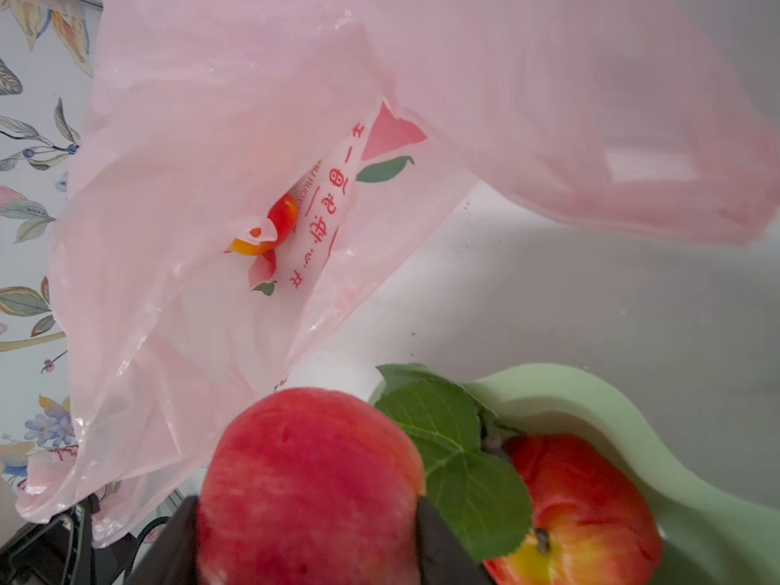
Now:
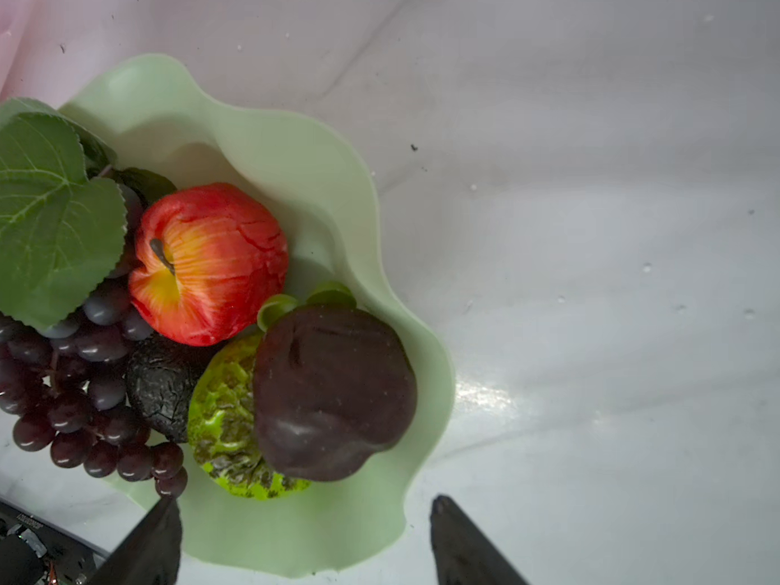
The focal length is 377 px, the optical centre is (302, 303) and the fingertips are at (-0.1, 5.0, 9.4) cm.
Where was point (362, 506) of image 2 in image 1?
out of view
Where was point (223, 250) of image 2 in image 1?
[622, 570]
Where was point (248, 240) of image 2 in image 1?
[643, 554]
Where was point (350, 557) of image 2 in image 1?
out of view
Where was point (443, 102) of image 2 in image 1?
out of view
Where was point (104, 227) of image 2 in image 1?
[509, 521]
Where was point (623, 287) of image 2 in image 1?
out of view
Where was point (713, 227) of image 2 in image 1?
out of view
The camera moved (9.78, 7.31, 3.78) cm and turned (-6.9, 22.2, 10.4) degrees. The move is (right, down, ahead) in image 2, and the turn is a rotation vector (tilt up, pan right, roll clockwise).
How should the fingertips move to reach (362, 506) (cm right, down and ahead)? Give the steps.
Same point in image 1: out of view, so can't triangulate
Depth by eye ≈ 16.4 cm
Right of the camera ≈ 2.6 cm
Down from the camera ≈ 8.3 cm
From the fingertips = (right, down, depth) - fingertips = (2.6, 8.3, 16.4) - (-0.1, 5.0, 9.4) = (2.7, 3.3, 7.0) cm
Between the fingers? no
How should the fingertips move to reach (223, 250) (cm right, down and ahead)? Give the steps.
Same point in image 1: (622, 570)
Lens distortion: small
Corrected for the turn = (622, 570) rotated by (6.9, -22.2, -10.4) degrees = (442, 428)
Disparity in x = 442 - 223 = 219 px
Pixels from centre = 442 - 302 = 140 px
Depth = (focal length × move right - pixels from centre × move ahead) / disparity = (377 × 9.78 - 140 × 3.78) / 219 = (3687.06 - 529.2) / 219 = 3157.86 / 219 = 14.4 cm
Right of the camera = (x - centre x) × depth / focal length = (223 - 302) × 14.4 / 377 = -3.0 cm
Down from the camera = (y - centre y) × depth / focal length = (250 - 303) × 14.4 / 377 = -2.0 cm
From the fingertips = (right, down, depth) - fingertips = (-3.0, -2.0, 14.4) - (-0.1, 5.0, 9.4) = (-2.9, -7.0, 5.0) cm
Between the fingers? no
